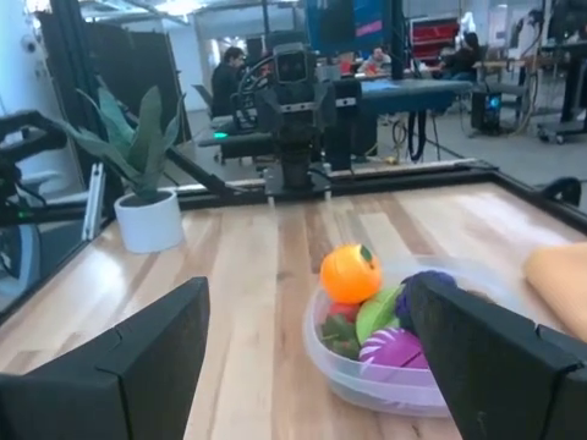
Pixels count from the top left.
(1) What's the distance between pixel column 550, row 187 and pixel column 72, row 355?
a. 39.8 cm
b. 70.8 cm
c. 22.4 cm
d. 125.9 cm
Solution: b. 70.8 cm
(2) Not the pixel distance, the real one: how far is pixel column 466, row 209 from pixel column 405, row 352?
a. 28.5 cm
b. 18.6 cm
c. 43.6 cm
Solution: c. 43.6 cm
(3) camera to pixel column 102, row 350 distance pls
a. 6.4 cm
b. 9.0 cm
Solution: a. 6.4 cm
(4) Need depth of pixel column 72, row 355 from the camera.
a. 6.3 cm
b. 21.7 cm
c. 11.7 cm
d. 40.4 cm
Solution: a. 6.3 cm
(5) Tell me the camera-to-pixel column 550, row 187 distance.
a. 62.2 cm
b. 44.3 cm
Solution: a. 62.2 cm
